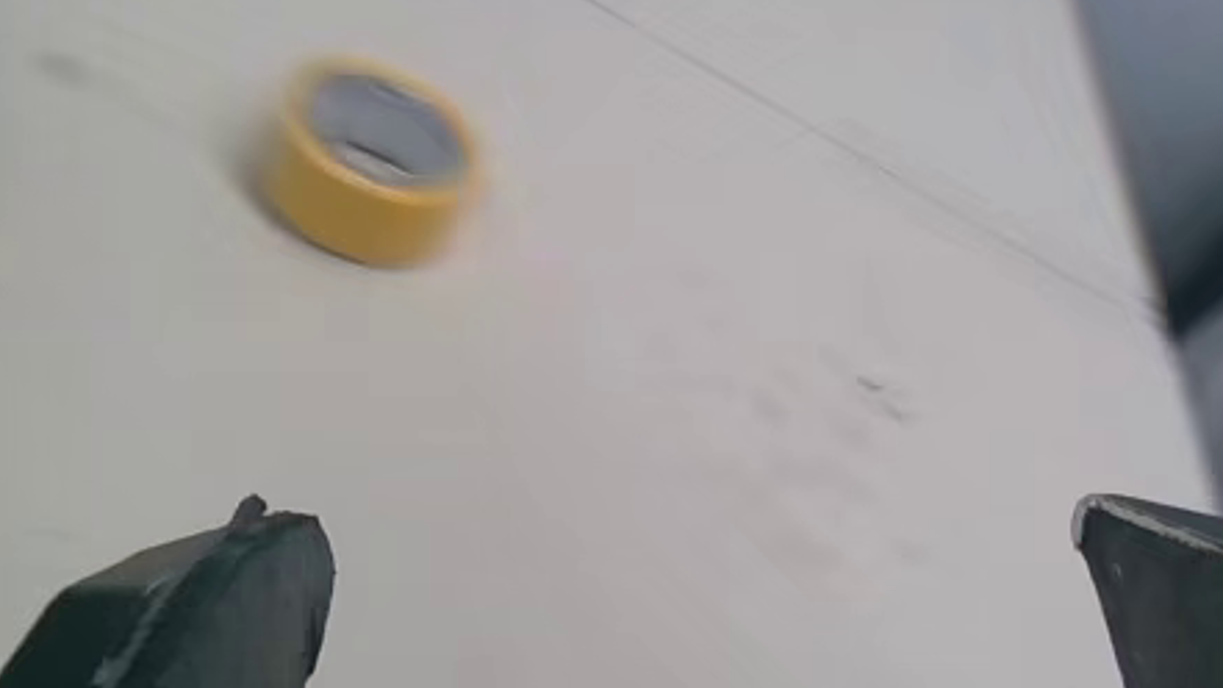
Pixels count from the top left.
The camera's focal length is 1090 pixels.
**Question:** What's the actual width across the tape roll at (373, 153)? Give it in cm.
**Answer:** My estimate is 3.9 cm.

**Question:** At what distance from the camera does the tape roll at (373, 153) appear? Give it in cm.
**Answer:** The depth is 22.5 cm.

